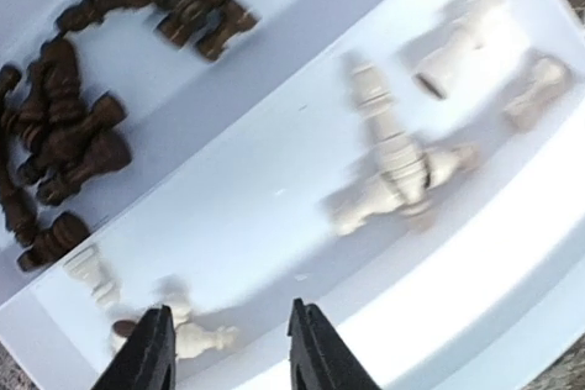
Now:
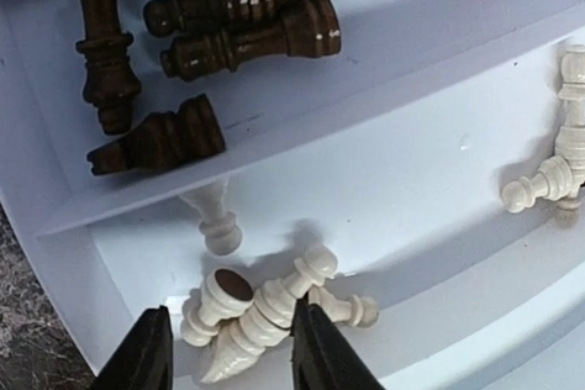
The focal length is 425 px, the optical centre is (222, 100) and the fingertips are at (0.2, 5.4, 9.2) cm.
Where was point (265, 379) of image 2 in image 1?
out of view
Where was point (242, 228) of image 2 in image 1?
[121, 291]
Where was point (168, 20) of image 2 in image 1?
[28, 176]
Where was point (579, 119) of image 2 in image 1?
[385, 131]
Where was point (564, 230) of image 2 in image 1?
[422, 234]
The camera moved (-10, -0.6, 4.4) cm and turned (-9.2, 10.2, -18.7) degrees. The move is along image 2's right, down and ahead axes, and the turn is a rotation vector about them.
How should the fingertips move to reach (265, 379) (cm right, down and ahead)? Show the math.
Match in image 1: out of view, so can't triangulate
Depth ~ 11.8 cm
Right of the camera ~ 1.4 cm
Down from the camera ~ 9.1 cm
Offset = (right, down, depth) - fingertips = (1.4, 9.1, 11.8) - (0.2, 5.4, 9.2) = (1.2, 3.7, 2.6) cm
Between the fingers? no
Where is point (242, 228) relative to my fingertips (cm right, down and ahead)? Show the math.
Match in image 1: (121, 291)
Lens distortion: significant, but it mostly cancels in the depth
With the camera's turn undone = (121, 291) rotated by (9.2, -10.2, 18.7) degrees = (-2, 171)
Disparity in x = -2 - 242 = -244 px
Pixels from centre = -2 - 222 = -224 px
Depth = (focal length * move right - pixels from centre * move ahead) / disparity = (425 * (-10) - (-224) * 4.4) / (-244) = (-4250 - (-985.6)) / (-244) = -3264.4 / (-244) = 13.4 cm
Right of the camera ~ 0.6 cm
Down from the camera ~ 4.2 cm
Offset = (right, down, depth) - fingertips = (0.6, 4.2, 13.4) - (0.2, 5.4, 9.2) = (0.4, -1.2, 4.2) cm
Between the fingers? no
